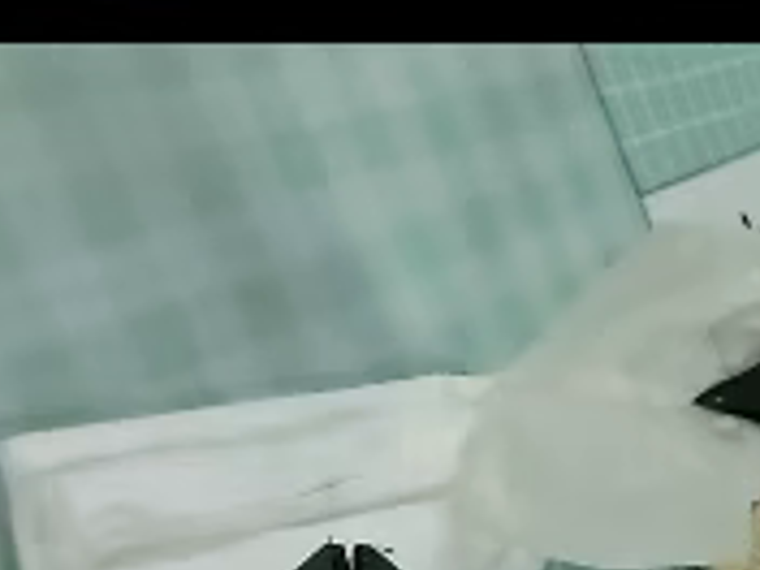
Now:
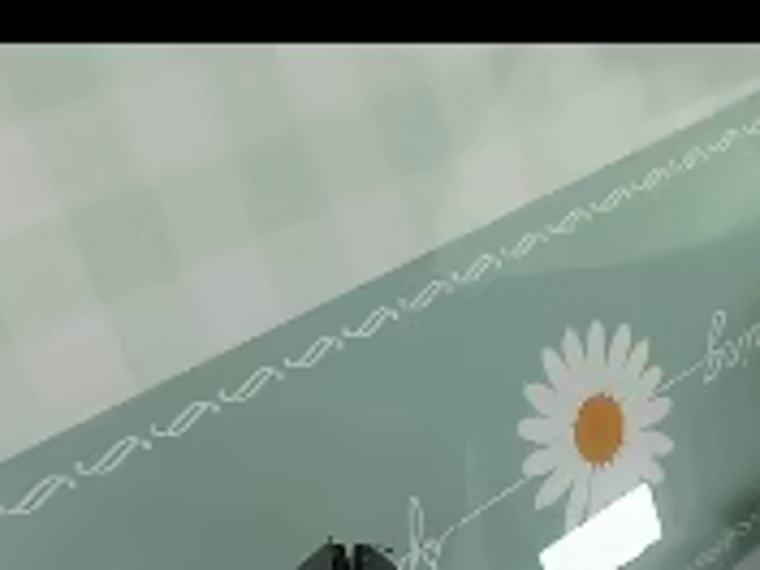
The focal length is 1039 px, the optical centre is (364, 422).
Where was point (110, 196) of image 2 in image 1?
out of view
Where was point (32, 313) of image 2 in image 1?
out of view
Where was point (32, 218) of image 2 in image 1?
out of view
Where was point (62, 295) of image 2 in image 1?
out of view
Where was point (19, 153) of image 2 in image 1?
out of view
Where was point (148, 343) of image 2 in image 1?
out of view
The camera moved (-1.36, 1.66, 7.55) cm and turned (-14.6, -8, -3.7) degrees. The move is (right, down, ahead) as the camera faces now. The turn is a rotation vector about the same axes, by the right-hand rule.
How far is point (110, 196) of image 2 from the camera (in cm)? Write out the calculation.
Same point in image 1: out of view, so can't triangulate
Estimated depth ≈ 41.3 cm
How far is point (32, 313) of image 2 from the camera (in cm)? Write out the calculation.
Same point in image 1: out of view, so can't triangulate
Estimated depth ≈ 39.8 cm
